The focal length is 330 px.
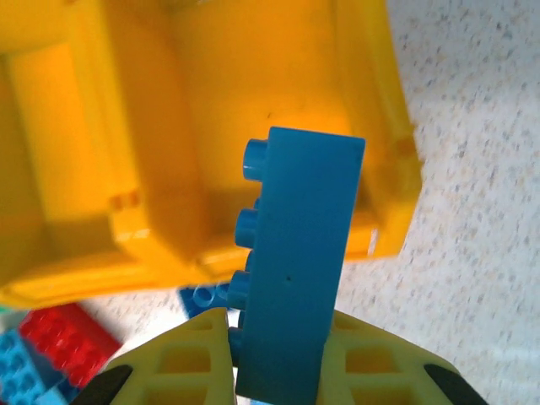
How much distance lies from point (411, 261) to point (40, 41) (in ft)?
0.908

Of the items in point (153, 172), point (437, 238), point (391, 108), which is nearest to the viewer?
point (391, 108)

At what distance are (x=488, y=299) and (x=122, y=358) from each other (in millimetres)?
217

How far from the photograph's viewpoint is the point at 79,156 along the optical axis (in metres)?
0.225

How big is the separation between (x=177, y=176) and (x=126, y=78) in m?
0.056

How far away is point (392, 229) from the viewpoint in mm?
151

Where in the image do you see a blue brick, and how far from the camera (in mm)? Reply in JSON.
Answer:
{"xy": [299, 253], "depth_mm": 73}

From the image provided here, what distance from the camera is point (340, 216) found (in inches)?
2.78

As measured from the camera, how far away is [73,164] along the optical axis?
8.89 inches

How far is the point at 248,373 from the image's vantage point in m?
0.068

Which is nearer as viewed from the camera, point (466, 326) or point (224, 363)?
point (224, 363)

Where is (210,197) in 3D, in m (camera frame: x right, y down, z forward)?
(-0.039, -0.006, 0.215)

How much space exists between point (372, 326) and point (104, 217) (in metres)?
0.206

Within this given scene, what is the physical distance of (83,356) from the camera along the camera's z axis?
8.89 inches

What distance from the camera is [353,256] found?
0.174 meters

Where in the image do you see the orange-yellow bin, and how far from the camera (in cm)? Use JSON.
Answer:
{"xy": [212, 110], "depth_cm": 20.9}

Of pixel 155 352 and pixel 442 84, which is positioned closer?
pixel 155 352

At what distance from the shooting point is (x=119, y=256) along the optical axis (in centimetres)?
19.6

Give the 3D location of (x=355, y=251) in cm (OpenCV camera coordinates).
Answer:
(4.4, 2.3, 17.2)
